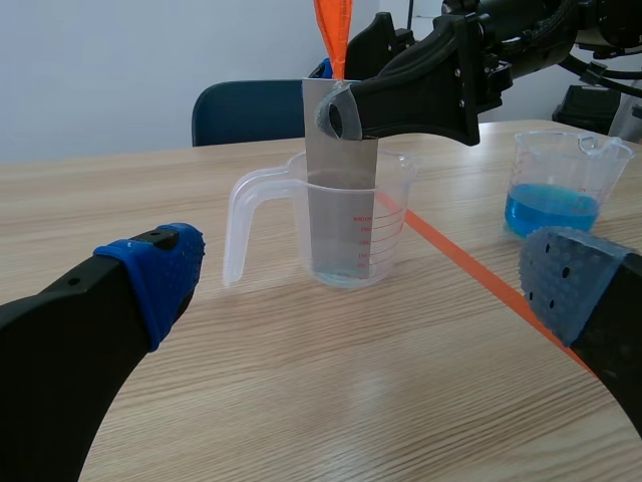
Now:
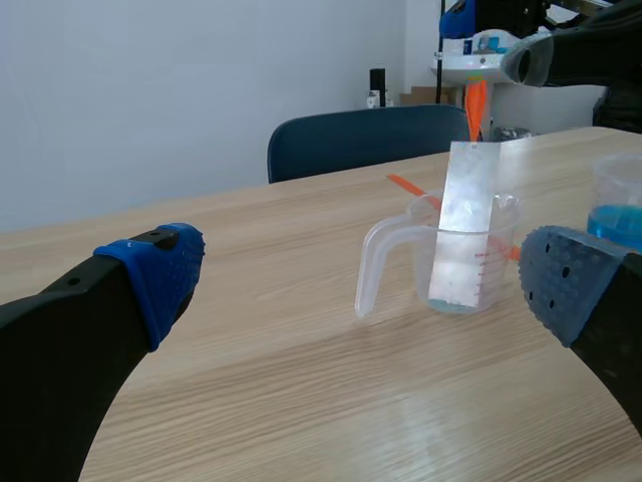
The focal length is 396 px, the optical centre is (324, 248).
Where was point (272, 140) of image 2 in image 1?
[198, 102]
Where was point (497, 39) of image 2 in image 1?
hidden
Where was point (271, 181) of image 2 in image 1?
[195, 144]
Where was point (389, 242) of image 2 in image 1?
[258, 195]
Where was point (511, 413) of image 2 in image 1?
[368, 399]
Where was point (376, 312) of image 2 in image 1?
[251, 281]
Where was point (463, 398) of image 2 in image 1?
[318, 380]
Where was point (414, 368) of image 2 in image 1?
[273, 344]
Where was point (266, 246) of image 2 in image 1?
[155, 207]
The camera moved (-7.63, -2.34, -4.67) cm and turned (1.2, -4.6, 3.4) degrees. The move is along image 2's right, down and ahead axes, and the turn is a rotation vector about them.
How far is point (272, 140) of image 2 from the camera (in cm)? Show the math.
Match in image 1: (198, 102)
Lens distortion: small
Without the rotation = (198, 102) rotated by (-1.2, 4.6, -3.4) degrees = (225, 121)
Disparity in x = 225 − 272 = -47 px
Pixels from centre = 225 − 324 = -99 px
Depth = (focal length × move right − pixels from centre × move ahead) / disparity = (396 × (-7.63) − (-99) × (-4.67)) / (-47) = (-3021.48 − 462.33) / (-47) = -3483.81 / (-47) = 74.1 cm
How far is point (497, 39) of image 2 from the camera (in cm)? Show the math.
Match in image 1: hidden, so can't triangulate
Depth by eye ≈ 240.4 cm
